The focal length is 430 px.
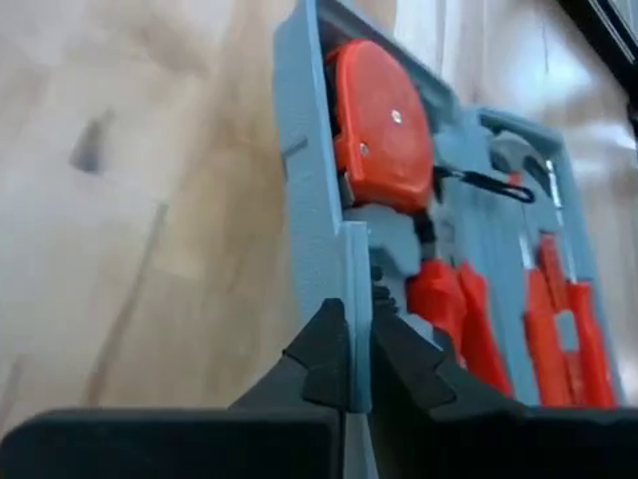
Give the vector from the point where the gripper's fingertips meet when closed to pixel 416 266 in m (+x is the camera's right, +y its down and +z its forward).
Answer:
(0.030, -0.009, 0.061)

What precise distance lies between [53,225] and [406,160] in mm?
115

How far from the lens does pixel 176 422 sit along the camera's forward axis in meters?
0.035

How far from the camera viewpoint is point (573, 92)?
415 mm

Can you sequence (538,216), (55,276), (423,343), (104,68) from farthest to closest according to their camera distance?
(538,216), (104,68), (55,276), (423,343)

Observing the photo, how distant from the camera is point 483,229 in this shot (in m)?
0.218

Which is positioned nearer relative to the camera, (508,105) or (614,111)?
(508,105)

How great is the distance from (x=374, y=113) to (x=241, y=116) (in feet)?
0.169

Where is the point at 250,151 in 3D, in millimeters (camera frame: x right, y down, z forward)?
(-26, -34, 165)

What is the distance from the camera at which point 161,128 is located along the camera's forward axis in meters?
0.144

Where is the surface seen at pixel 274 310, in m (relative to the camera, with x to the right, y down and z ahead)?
(-0.016, 0.026, 0.156)

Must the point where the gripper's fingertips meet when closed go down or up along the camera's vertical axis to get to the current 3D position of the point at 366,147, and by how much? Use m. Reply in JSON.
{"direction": "up", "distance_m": 0.051}

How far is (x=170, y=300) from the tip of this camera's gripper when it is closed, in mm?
60

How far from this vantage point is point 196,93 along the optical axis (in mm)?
155

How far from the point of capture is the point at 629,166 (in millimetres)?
478

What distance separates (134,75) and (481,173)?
0.170 meters

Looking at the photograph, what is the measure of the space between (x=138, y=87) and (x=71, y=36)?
0.023 metres

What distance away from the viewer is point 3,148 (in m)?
0.114

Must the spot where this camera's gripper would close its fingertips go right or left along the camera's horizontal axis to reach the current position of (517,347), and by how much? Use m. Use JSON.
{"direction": "right", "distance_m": 0.091}

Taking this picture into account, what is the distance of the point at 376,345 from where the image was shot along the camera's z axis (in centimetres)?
8.1

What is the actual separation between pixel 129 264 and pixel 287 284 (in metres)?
0.057

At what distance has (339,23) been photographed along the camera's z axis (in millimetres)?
162

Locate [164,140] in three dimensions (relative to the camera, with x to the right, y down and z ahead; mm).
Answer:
(-52, -33, 144)

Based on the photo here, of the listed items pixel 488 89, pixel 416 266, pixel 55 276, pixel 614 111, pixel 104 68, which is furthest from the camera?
pixel 614 111

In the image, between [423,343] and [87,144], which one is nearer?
[423,343]

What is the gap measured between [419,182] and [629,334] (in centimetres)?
32.6

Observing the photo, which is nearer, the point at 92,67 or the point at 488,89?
the point at 92,67
